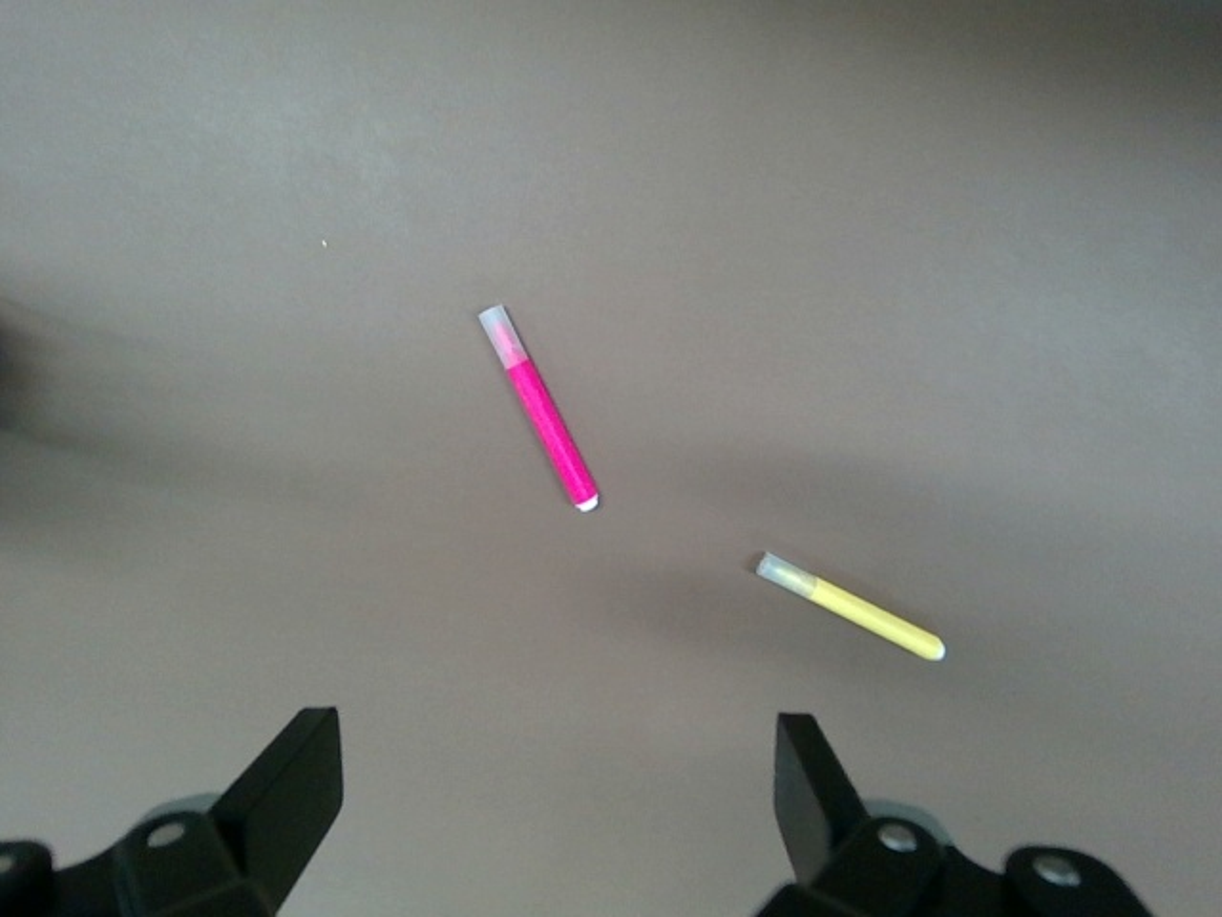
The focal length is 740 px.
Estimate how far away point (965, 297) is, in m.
0.433
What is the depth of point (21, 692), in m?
0.488
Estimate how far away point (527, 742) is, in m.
0.495
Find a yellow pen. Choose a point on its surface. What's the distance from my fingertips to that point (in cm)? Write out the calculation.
Where the fingertips would meet: pixel (567, 730), depth: about 16.4 cm
Yellow pen: pixel (850, 608), depth: about 46.4 cm
Forward = object depth - fingertip depth = 46.4 - 16.4 = 30.0 cm
Right of the fingertips: about 15.8 cm
Down from the fingertips: about 3.3 cm
Distance = sqrt(forward^2 + right^2 + down^2) = sqrt(30.0^2 + 15.8^2 + 3.3^2) = 34.1 cm
